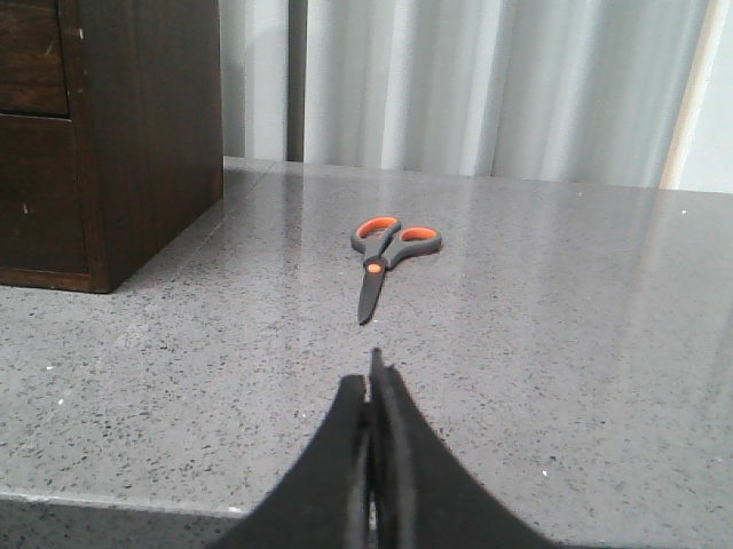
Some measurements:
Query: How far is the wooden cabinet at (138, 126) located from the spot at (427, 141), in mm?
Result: 465 millimetres
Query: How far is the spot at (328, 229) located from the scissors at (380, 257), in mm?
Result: 93 millimetres
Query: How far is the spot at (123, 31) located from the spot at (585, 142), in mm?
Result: 621 millimetres
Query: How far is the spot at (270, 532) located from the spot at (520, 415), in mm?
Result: 244 millimetres
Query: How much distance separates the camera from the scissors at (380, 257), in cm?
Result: 45.8 centimetres
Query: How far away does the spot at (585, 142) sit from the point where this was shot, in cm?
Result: 77.9 centimetres
